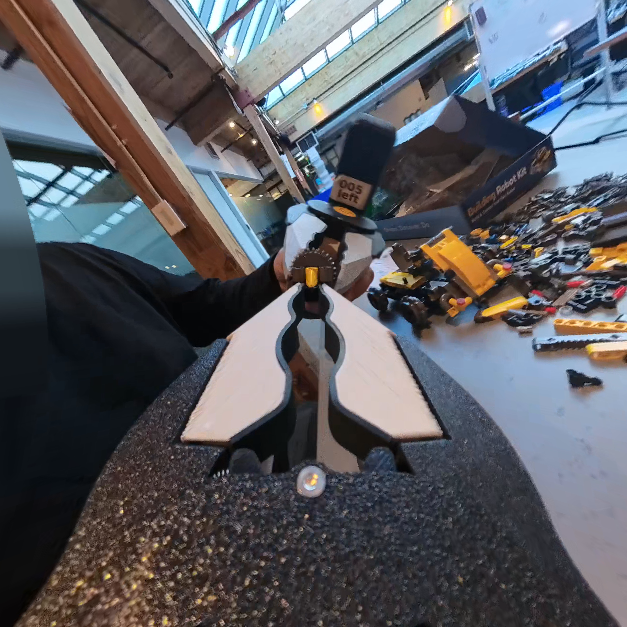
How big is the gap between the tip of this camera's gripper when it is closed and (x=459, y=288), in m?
0.20

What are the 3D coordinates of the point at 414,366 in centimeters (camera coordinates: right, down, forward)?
(3.2, 1.7, 8.4)

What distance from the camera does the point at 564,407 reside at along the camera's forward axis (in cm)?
16.7

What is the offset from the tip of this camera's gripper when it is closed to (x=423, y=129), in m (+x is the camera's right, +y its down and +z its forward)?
(0.177, -0.282, 0.270)

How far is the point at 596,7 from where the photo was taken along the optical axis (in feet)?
7.08

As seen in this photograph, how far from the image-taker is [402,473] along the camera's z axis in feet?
0.20

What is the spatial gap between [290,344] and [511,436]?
0.17m

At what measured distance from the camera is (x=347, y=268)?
18.2 centimetres

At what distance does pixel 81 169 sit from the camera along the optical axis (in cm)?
307.5

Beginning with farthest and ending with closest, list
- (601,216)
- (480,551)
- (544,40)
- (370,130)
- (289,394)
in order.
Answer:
1. (544,40)
2. (601,216)
3. (370,130)
4. (289,394)
5. (480,551)

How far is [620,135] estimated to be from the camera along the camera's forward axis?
0.47 meters

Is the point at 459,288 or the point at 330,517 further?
the point at 459,288

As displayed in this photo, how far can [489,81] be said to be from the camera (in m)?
2.39

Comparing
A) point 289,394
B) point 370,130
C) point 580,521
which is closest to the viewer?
point 289,394

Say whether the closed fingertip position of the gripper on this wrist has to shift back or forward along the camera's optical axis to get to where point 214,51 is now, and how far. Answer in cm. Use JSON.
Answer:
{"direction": "forward", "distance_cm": 348.4}

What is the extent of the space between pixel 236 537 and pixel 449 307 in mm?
281

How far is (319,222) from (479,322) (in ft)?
0.62

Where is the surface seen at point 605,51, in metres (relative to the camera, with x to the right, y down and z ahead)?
(2.459, -2.207, 2.212)

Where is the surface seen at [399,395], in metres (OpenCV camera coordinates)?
(0.024, 0.023, 0.075)

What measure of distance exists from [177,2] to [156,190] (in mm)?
3628

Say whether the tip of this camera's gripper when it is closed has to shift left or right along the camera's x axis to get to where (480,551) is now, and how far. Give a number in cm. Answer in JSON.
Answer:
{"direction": "right", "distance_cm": 2.8}

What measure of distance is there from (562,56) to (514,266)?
426.3 cm

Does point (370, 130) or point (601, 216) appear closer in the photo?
point (370, 130)

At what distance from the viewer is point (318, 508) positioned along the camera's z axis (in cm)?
5.0

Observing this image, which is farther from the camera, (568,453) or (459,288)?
(459,288)

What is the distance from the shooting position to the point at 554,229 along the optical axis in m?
0.32

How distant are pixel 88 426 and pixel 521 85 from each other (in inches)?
163.87
